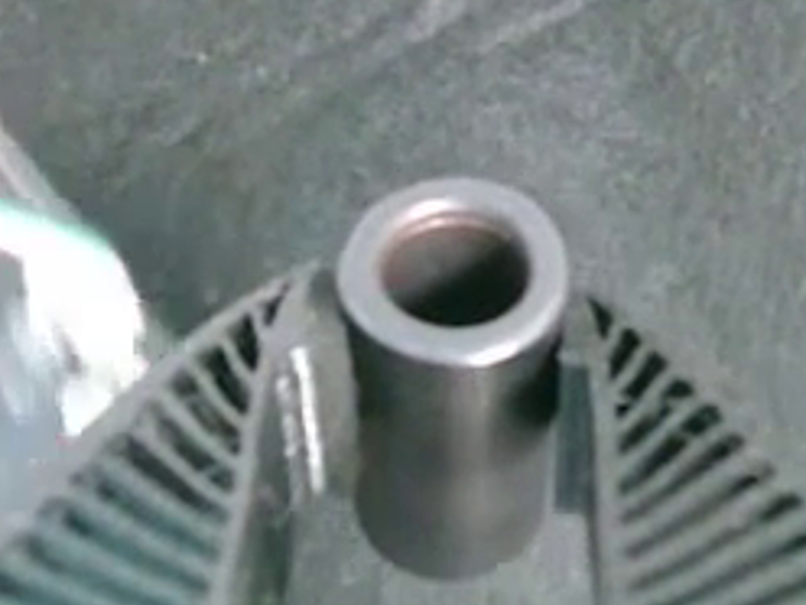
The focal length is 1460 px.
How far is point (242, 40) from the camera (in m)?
0.225
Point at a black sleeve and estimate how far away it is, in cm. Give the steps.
Pixel: (437, 466)
Endpoints: (360, 389), (560, 368)
Span in pixels = sqrt((560 - 360)^2 + (389 - 368)^2) = 201 px
Actual span ≈ 1.7 cm
Distance from the camera = focal length * actual span / span in pixels = 1460 * 1.7 / 201 = 12.3 cm
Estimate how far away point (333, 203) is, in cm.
21.8
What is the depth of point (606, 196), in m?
0.216
